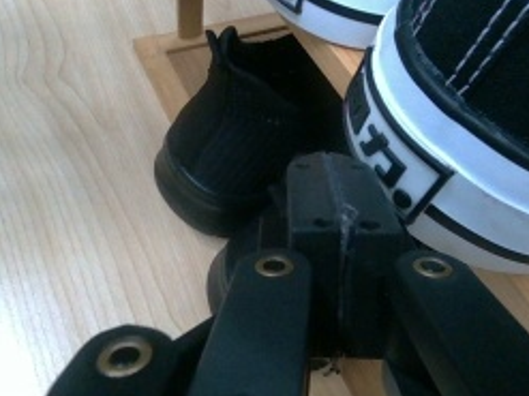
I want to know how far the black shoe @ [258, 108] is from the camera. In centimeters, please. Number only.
22.3
